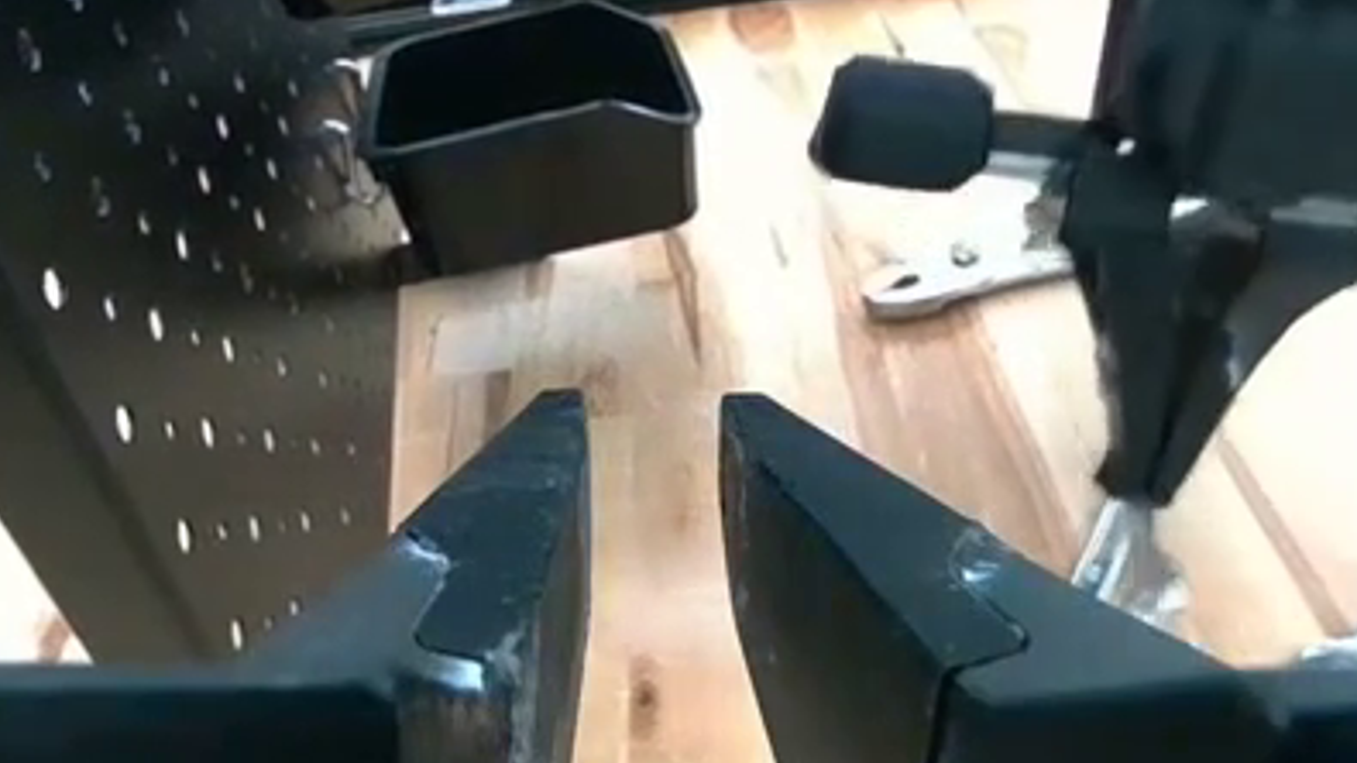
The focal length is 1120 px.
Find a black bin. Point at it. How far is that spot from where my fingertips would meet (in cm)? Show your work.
Where the fingertips would meet: at (669, 447), depth ≈ 11.0 cm
Black bin: at (530, 73), depth ≈ 42.3 cm
Ahead = object depth - fingertip depth = 42.3 - 11.0 = 31.3 cm
Right of the fingertips ≈ -2.3 cm
Down from the fingertips ≈ -8.7 cm
Total distance = sqrt(ahead^2 + right^2 + down^2) = sqrt(31.3^2 + (-2.3)^2 + (-8.7)^2) = 32.6 cm
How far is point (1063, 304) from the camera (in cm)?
38.3
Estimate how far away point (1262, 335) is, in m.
0.259
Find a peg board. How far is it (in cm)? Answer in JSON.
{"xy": [32, 94], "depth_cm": 16.4}
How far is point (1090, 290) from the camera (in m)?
0.269
